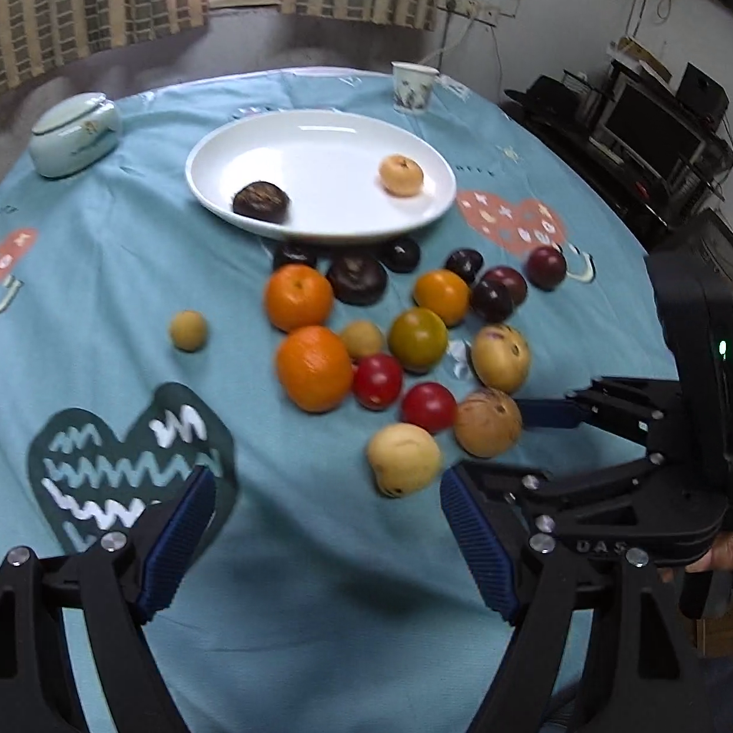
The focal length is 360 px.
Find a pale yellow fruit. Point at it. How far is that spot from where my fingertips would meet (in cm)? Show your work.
Where the fingertips would meet: pixel (326, 468), depth: about 13.1 cm
Pale yellow fruit: pixel (404, 460), depth: about 17.0 cm
Ahead = object depth - fingertip depth = 17.0 - 13.1 = 3.9 cm
Right of the fingertips: about 3.8 cm
Down from the fingertips: about 0.7 cm
Total distance = sqrt(ahead^2 + right^2 + down^2) = sqrt(3.9^2 + 3.8^2 + 0.7^2) = 5.5 cm
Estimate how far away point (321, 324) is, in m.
0.23
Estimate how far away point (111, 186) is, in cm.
30.5
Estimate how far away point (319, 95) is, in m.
0.45
